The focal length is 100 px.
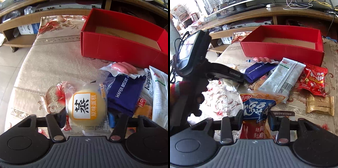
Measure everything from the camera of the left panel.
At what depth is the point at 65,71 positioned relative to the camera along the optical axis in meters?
0.20

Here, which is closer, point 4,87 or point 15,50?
point 4,87

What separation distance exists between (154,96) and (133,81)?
51mm

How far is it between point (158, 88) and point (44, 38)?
319 millimetres

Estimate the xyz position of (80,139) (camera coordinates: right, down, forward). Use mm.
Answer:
(-3, 39, 59)

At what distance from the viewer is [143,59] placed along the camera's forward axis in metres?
0.18

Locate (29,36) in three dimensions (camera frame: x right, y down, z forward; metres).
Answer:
(-0.365, -0.311, 0.507)

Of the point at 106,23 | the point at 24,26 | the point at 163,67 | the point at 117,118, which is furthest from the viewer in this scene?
the point at 24,26

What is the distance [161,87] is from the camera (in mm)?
143

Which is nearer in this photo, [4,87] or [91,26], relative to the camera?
[91,26]

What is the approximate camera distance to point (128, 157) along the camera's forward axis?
1.58 inches

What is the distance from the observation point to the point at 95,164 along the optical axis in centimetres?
3.8

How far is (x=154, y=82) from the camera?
15.4cm

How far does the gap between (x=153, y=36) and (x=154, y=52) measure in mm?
200

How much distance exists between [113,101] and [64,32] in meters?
0.25

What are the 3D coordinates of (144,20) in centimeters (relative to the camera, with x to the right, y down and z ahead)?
(20.2, -21.9, 23.0)

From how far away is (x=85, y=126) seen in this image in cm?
11.1

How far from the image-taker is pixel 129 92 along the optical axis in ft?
0.51

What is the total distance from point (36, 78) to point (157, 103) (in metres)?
0.24

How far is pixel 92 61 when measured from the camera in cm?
21.3

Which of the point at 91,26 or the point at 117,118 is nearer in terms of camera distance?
the point at 117,118

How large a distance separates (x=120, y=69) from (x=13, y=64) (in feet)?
2.37

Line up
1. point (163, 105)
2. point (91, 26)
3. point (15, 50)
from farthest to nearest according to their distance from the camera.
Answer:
point (15, 50) → point (91, 26) → point (163, 105)
